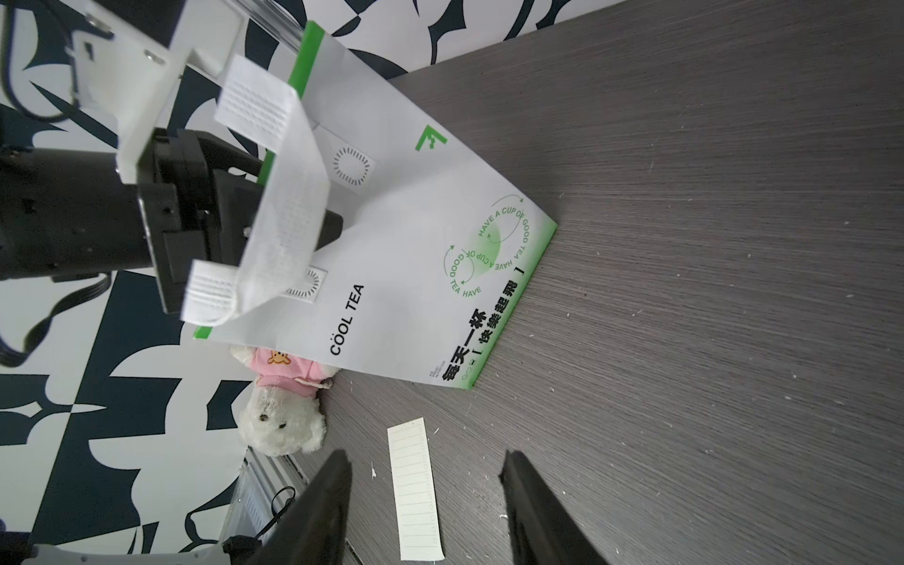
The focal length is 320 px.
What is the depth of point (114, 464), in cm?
54.8
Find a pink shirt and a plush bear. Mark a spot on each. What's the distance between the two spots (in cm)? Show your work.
Pink shirt: pixel (280, 367), depth ≈ 51.6 cm
Plush bear: pixel (280, 420), depth ≈ 49.3 cm
Offset across the image ≈ 7.2 cm
Depth offset = 51.6 − 49.3 = 2.3 cm
Distance = √(offset across the image² + depth offset²) = √(7.2² + 2.3²) = 7.6 cm
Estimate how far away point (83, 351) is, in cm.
49.5
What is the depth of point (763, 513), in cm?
20.7
